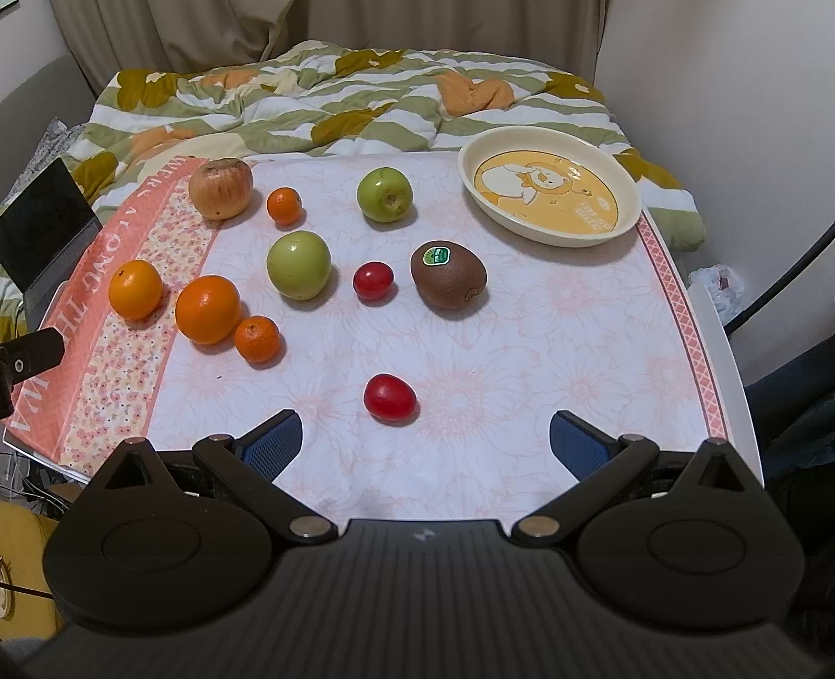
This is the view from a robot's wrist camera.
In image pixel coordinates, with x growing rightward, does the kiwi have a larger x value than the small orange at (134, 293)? yes
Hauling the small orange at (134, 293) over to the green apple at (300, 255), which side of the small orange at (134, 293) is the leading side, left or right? right
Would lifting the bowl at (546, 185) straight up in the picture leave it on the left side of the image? no
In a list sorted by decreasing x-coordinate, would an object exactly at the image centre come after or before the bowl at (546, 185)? after
